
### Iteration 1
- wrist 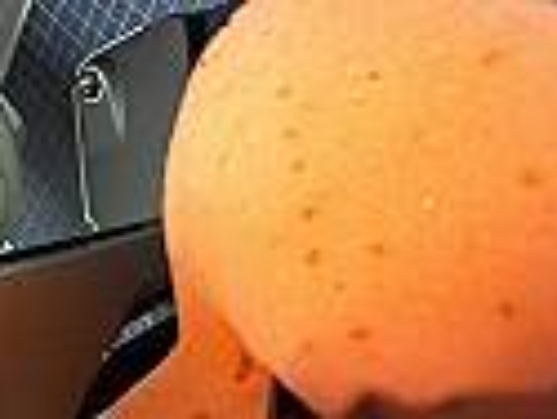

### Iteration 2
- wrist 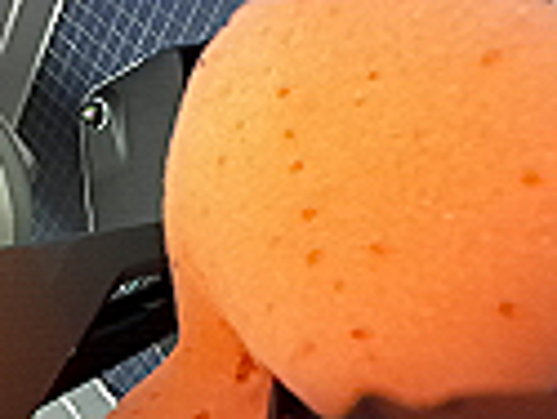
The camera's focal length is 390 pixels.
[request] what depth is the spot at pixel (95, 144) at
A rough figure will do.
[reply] about 63cm
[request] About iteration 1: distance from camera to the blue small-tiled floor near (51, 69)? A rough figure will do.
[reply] about 96cm
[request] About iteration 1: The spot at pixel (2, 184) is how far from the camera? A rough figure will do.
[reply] about 55cm
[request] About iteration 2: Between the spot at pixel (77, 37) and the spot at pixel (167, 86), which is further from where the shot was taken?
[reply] the spot at pixel (77, 37)
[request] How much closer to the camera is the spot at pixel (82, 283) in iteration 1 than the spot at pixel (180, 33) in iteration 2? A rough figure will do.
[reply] 71cm
